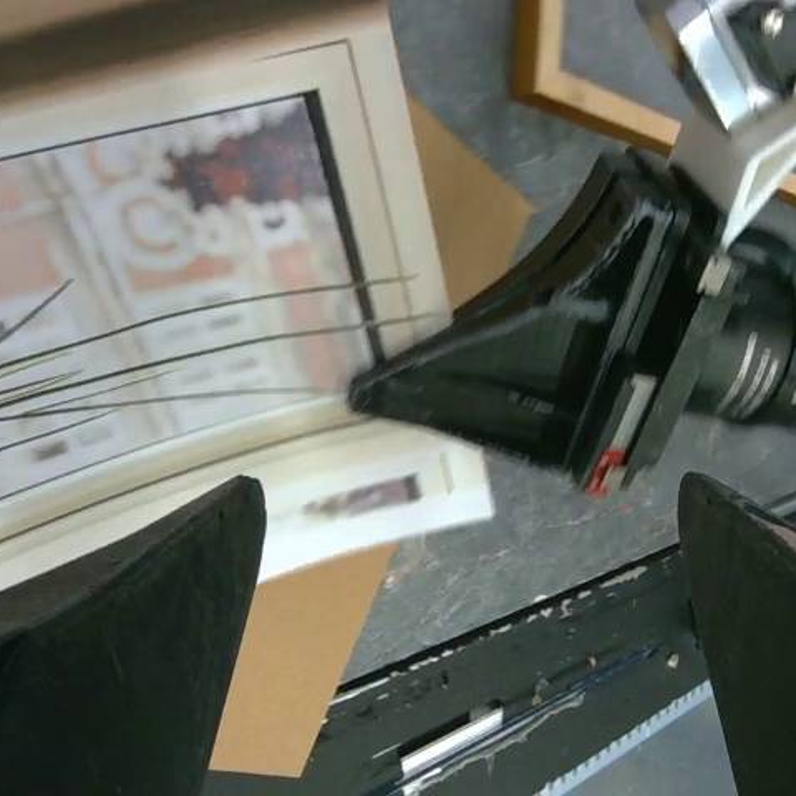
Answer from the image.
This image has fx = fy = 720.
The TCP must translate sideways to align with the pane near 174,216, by 9.7 cm left.
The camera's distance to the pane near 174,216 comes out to 23.6 cm.
